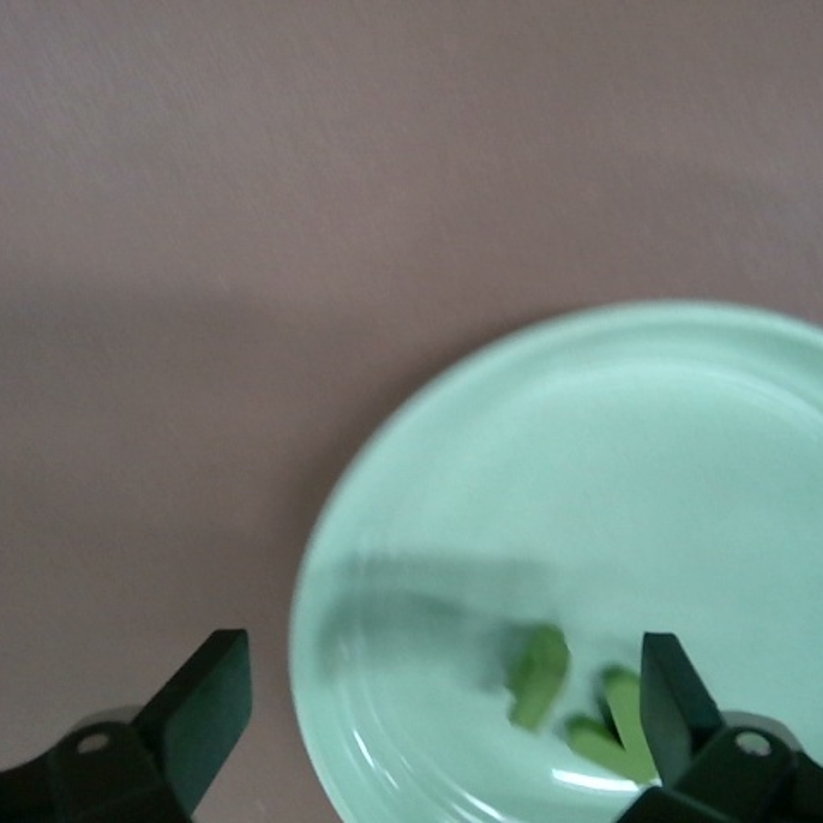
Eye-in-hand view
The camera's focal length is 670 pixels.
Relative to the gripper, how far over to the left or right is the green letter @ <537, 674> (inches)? 1.0 in to the right.
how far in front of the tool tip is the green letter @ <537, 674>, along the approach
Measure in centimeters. 2.9 cm.
